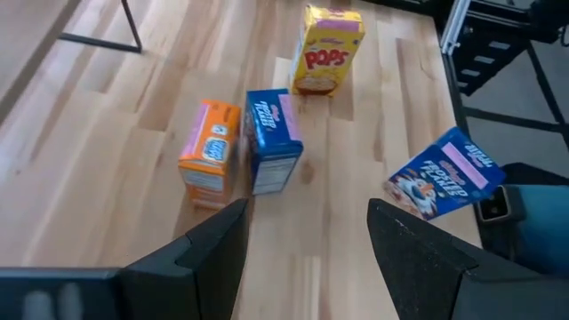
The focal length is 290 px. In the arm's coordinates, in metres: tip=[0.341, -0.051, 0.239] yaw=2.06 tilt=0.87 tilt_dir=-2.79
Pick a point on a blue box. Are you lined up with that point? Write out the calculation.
Blue box: at (451, 177)
Where the gripper would land if lowered straight down: (261, 285)
Offset right in the image ≈ 0.193 m
Offset up in the image ≈ 0.101 m
Image right, in the arm's axes = (cos(yaw), sin(yaw)) = (cos(2.06), sin(2.06)) = (-0.470, 0.883)
Image up, in the arm's axes = (-sin(yaw), cos(yaw)) = (-0.883, -0.470)
Move = offset right × image right + offset up × image up = 0.193 × (-0.470, 0.883) + 0.101 × (-0.883, -0.470) = (-0.180, 0.123) m
New position = tip + move = (0.341, -0.051) + (-0.180, 0.123) = (0.161, 0.072) m
Distance to move = √((-0.180)² + 0.123²) = 0.218 m
Lined up (within 0.02 m)? 0.218 ≥ 0.02, so no
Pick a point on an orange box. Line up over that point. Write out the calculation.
Orange box: at (208, 160)
Where the gripper would land if lowered straight down: (261, 285)
Offset right in the image ≈ -0.060 m
Offset up in the image ≈ 0.084 m
Image right, in the arm's axes = (cos(yaw), sin(yaw)) = (cos(2.06), sin(2.06)) = (-0.470, 0.883)
Image up, in the arm's axes = (-sin(yaw), cos(yaw)) = (-0.883, -0.470)
Move = offset right × image right + offset up × image up = -0.060 × (-0.470, 0.883) + 0.084 × (-0.883, -0.470) = (-0.046, -0.092) m
New position = tip + move = (0.341, -0.051) + (-0.046, -0.092) = (0.295, -0.143) m
Distance to move = √((-0.046)² + (-0.092)²) = 0.103 m
Lined up before the move (within 0.02 m)? 0.103 ≥ 0.02, so no
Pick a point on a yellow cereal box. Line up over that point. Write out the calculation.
Yellow cereal box: at (332, 32)
Where the gripper would land if lowered straight down: (261, 285)
Offset right in the image ≈ 0.066 m
Offset up in the image ≈ 0.279 m
Image right, in the arm's axes = (cos(yaw), sin(yaw)) = (cos(2.06), sin(2.06)) = (-0.470, 0.883)
Image up, in the arm's axes = (-sin(yaw), cos(yaw)) = (-0.883, -0.470)
Move = offset right × image right + offset up × image up = 0.066 × (-0.470, 0.883) + 0.279 × (-0.883, -0.470) = (-0.277, -0.073) m
New position = tip + move = (0.341, -0.051) + (-0.277, -0.073) = (0.064, -0.124) m
Distance to move = √((-0.277)² + (-0.073)²) = 0.286 m
Lined up before the move (within 0.02 m)? 0.286 ≥ 0.02, so no
